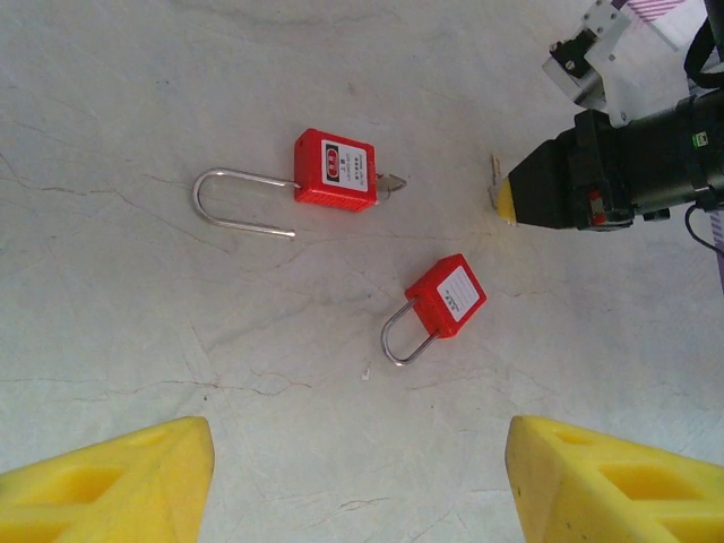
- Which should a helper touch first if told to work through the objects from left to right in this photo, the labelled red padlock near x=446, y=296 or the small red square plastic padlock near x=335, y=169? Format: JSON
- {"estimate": "the small red square plastic padlock"}
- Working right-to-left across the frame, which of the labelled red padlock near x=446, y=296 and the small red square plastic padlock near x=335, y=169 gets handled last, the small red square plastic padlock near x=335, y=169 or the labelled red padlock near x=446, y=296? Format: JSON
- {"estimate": "the small red square plastic padlock"}
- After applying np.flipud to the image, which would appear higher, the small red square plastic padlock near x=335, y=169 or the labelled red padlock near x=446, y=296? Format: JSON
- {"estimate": "the labelled red padlock"}
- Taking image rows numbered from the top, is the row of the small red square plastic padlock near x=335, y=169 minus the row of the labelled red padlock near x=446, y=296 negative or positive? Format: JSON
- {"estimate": "negative"}
